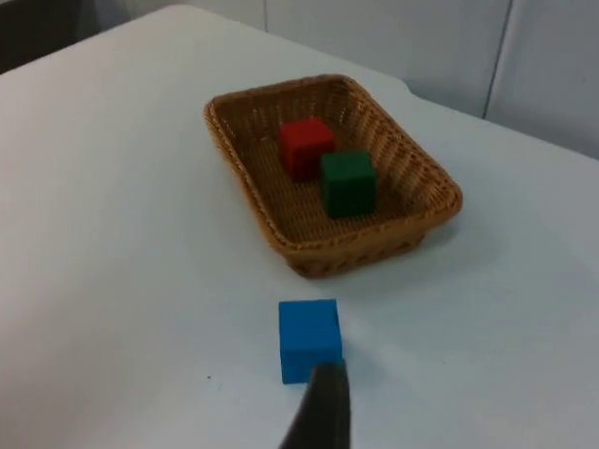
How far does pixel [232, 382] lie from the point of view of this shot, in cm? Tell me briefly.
From the viewpoint of this photo, pixel [232, 382] is 49.0 cm away.
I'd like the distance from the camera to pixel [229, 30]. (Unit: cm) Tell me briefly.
Measured from the camera, pixel [229, 30] is 101.0 cm away.
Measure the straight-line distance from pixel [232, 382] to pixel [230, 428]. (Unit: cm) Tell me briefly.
Pixel [232, 382] and pixel [230, 428] are 4.1 cm apart.
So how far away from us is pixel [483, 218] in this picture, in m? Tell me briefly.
Pixel [483, 218] is at a depth of 0.639 m.
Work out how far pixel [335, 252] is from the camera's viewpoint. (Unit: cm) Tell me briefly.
Measured from the camera, pixel [335, 252] is 52.3 cm away.
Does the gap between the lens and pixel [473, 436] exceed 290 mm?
Yes
